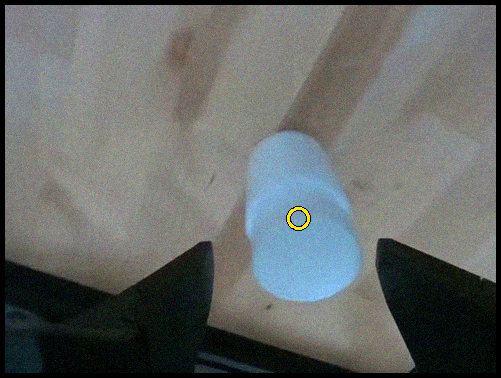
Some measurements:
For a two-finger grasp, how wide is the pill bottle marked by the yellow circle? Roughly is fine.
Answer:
Around 4 cm.
